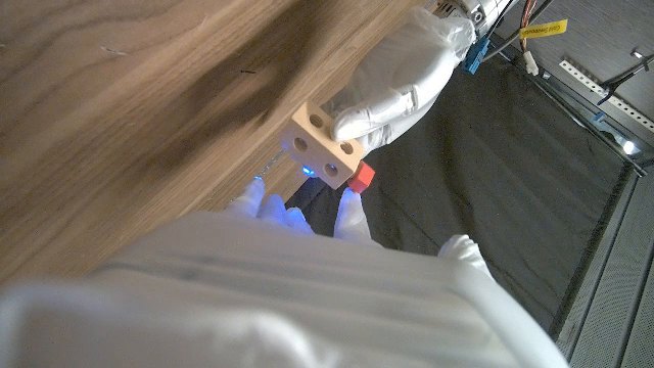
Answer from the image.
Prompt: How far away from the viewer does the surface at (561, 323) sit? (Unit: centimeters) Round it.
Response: About 67 centimeters.

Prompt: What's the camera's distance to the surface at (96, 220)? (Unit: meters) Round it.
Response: Maybe 0.21 meters.

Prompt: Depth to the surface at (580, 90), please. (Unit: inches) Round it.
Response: It's 64 inches away.

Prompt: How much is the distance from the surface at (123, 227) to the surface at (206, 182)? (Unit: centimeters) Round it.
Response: 10 centimeters

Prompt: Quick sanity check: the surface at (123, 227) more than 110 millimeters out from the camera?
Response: yes

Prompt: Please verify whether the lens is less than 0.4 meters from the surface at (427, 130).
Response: no

